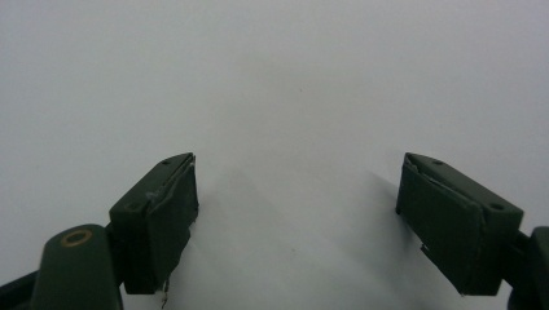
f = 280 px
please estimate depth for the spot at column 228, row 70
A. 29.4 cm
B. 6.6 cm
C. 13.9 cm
C. 13.9 cm
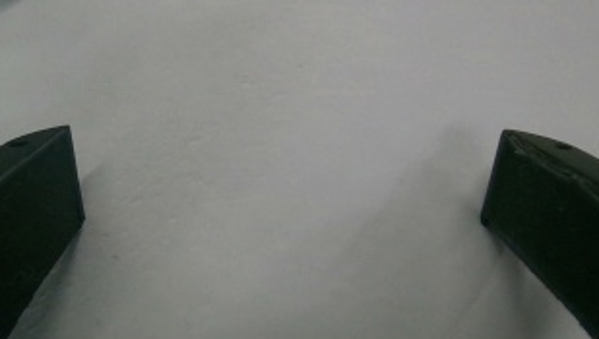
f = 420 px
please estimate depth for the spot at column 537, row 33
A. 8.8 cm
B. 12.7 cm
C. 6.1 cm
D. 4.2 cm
B. 12.7 cm
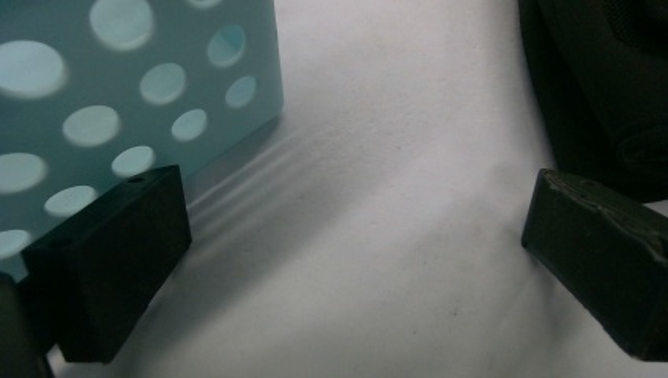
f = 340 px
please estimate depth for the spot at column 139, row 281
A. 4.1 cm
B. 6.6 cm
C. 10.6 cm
B. 6.6 cm
